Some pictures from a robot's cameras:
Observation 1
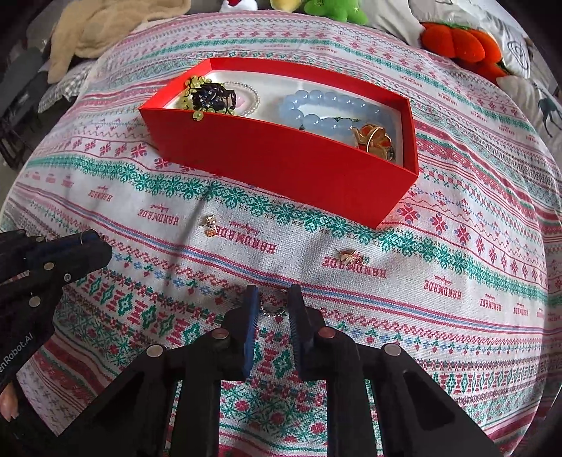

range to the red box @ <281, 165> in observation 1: 119 mm
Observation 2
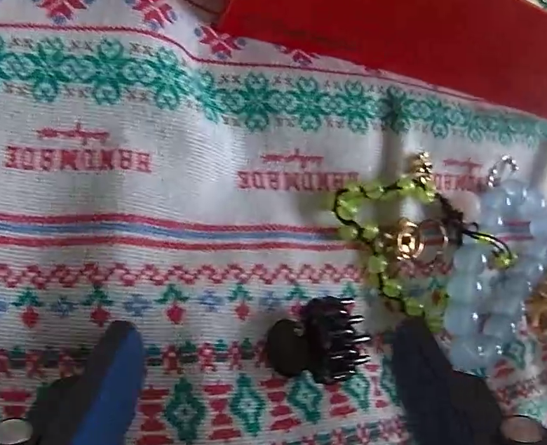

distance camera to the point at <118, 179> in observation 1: 146 mm
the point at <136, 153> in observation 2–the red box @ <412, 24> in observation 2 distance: 98 mm
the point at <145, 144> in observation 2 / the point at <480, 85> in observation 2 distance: 134 mm
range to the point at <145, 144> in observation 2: 140 mm
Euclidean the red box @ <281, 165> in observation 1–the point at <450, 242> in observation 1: 141 mm
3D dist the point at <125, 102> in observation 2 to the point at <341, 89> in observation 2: 76 mm
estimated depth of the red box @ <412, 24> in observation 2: 157 mm
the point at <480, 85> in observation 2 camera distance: 191 mm
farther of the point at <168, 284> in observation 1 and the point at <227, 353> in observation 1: the point at <168, 284> in observation 1
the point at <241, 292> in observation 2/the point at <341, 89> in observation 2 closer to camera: the point at <241, 292> in observation 2
